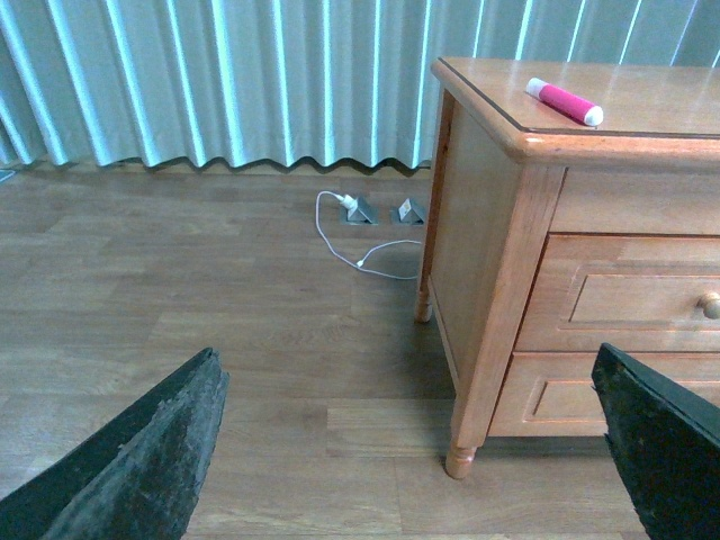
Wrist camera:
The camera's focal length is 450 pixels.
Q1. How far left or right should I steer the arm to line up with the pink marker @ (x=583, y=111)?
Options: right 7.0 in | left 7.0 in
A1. right 7.0 in

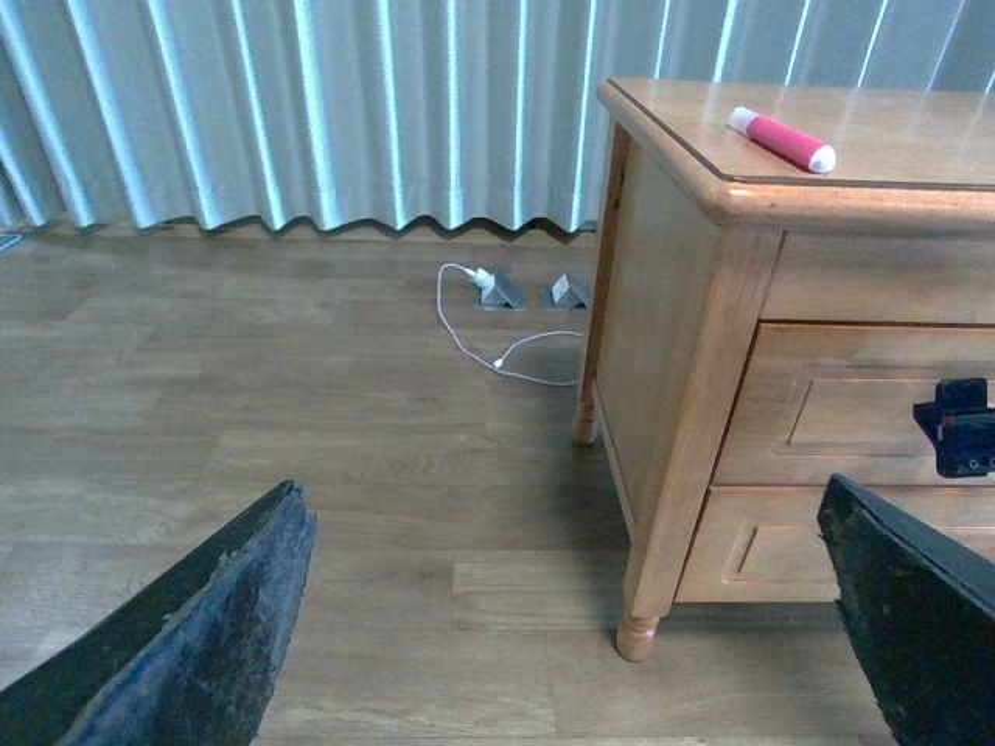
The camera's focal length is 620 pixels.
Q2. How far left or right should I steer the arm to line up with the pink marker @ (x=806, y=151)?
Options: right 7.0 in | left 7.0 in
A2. right 7.0 in

